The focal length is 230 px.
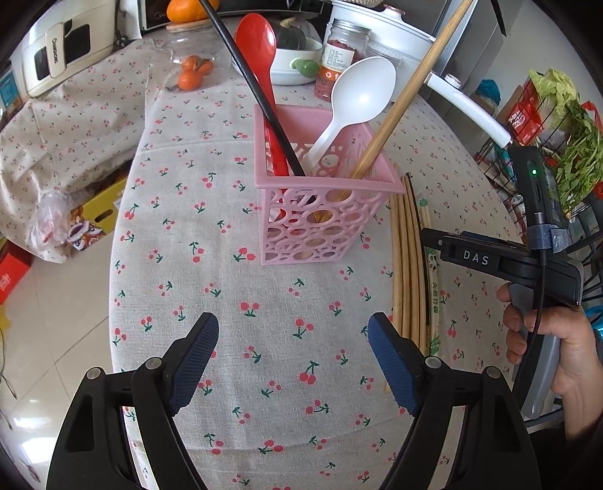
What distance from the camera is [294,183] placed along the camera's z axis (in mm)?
101

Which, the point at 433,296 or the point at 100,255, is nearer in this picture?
the point at 433,296

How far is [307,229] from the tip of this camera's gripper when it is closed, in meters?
0.053

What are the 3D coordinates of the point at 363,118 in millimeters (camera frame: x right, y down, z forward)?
(46, -90, 130)

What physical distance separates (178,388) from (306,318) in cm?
12.1

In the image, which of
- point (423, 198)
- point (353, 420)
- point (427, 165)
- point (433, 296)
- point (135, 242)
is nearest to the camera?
point (353, 420)

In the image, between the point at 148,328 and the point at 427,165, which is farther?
the point at 427,165

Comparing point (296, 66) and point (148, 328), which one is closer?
point (148, 328)

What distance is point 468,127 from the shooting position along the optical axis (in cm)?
139.0

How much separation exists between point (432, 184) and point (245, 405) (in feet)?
1.113

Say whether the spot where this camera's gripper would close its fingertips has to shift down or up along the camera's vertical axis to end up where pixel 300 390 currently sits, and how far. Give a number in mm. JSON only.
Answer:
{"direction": "down", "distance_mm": 64}

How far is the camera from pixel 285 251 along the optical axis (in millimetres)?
171

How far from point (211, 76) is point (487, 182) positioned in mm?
564

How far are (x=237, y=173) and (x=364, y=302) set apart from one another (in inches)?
6.81

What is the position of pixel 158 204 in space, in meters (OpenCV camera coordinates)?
(-0.132, -0.048, 0.193)

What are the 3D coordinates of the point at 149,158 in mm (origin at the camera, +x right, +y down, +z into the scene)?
(-168, -111, 212)

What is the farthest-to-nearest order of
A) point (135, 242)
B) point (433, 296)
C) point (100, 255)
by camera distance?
point (100, 255)
point (433, 296)
point (135, 242)

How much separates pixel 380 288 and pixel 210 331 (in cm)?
14.9

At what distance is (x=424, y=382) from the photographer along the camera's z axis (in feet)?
0.203

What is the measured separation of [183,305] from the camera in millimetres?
161

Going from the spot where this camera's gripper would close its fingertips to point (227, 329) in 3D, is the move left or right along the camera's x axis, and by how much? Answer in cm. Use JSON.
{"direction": "left", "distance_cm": 4.9}

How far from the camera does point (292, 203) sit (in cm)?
11.7

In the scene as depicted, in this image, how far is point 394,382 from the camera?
7.5 cm

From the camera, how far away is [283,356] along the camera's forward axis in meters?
0.158

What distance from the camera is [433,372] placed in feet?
0.206

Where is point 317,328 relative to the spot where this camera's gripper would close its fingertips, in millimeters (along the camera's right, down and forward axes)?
(18, 22, 41)

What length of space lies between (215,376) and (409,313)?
0.169 m
